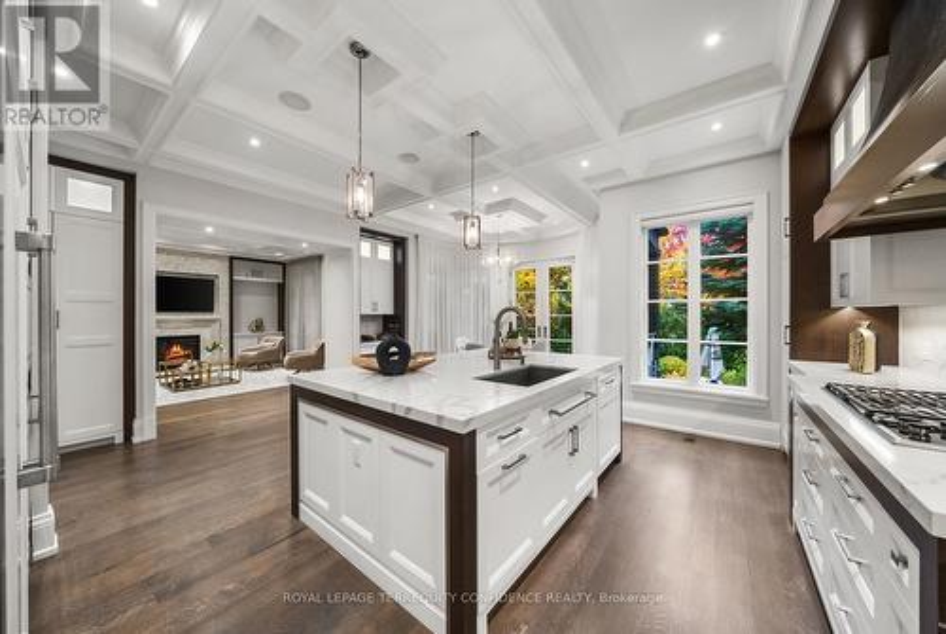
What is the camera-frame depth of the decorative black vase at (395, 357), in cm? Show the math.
Edge pixels: (393, 335), (393, 376)
Real size parallel to the image plane ≈ 23.5 cm
Apparent size = 376 - 335 = 41 px
Focal length ≈ 360 px
Depth = focal length · real size / apparent size = 360 · 23.5 / 41 = 206.3 cm
